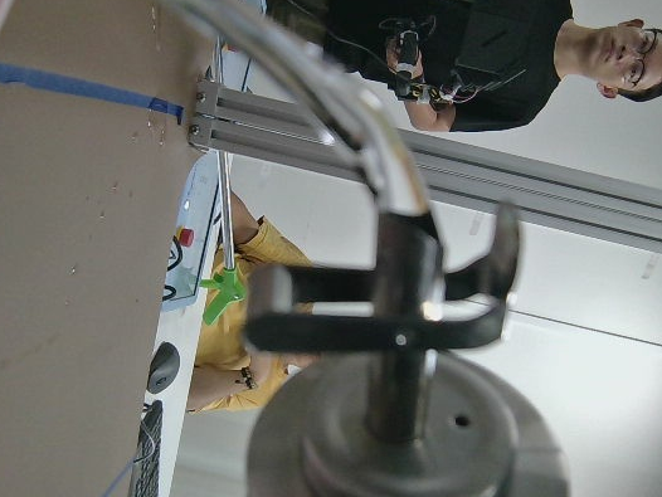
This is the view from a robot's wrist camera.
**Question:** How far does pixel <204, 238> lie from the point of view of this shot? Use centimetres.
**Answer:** 108.1 centimeters

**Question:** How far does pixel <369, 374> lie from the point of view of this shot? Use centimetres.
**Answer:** 16.3 centimeters

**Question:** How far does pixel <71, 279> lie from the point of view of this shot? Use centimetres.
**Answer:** 40.9 centimeters

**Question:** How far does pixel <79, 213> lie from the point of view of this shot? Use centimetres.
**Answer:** 40.1 centimeters

